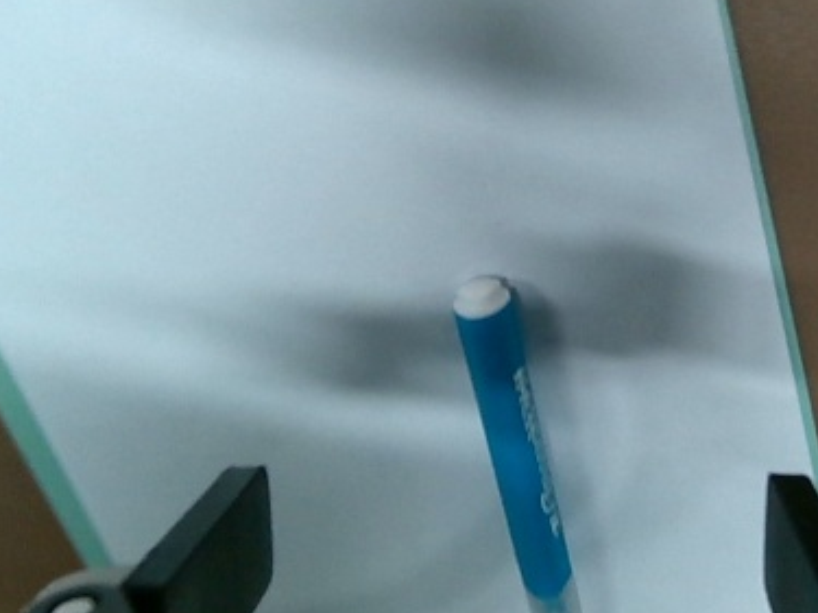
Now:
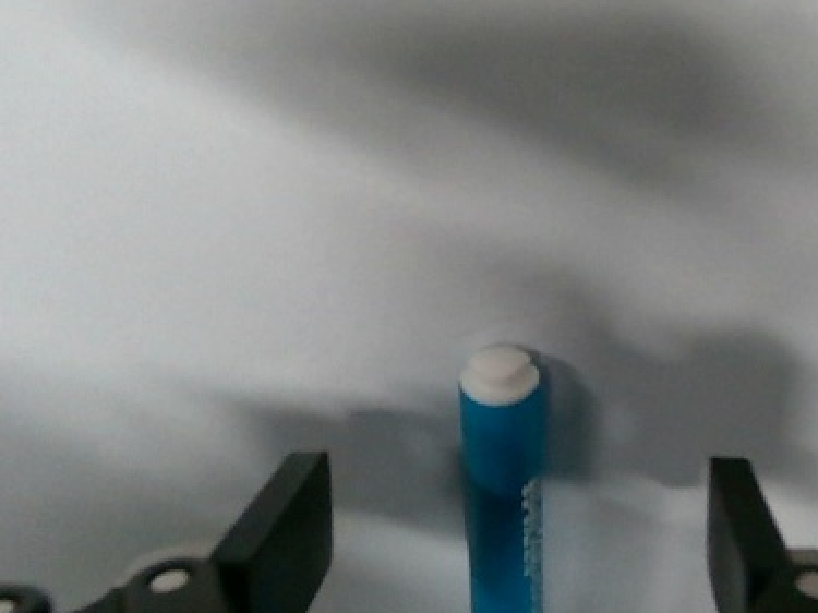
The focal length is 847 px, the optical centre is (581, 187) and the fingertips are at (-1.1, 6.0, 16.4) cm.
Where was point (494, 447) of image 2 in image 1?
[485, 349]
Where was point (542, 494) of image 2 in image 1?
[529, 378]
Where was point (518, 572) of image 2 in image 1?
[522, 440]
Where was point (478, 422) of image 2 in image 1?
[470, 332]
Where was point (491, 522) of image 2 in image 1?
[494, 403]
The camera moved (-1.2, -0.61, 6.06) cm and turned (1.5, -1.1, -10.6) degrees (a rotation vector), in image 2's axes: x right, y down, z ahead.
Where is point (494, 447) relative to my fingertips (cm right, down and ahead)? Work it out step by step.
In image 1: (485, 349)
Lens distortion: small
With the camera's turn undone = (485, 349) rotated by (-1.5, 1.1, 10.6) degrees = (471, 353)
Parallax in y = 353 - 447 = -94 px
Pixels from centre = 353 - 187 = 166 px
Depth = (focal length * move down - pixels from centre * move ahead) / parallax = (847 * (-0.61) - 166 * 6.06) / (-94) = (-516.67 - 1005.96) / (-94) = -1522.63 / (-94) = 16.2 cm
Right of the camera = (x - centre x) * depth / focal length = (494 - 581) * 16.2 / 847 = -1.7 cm
Down from the camera = (y - centre y) * depth / focal length = (447 - 187) * 16.2 / 847 = 5.0 cm
From the fingertips = (right, down, depth) - fingertips = (-1.7, 5.0, 16.2) - (-1.1, 6.0, 16.4) = (-0.6, -1.0, -0.2) cm
Between the fingers? yes
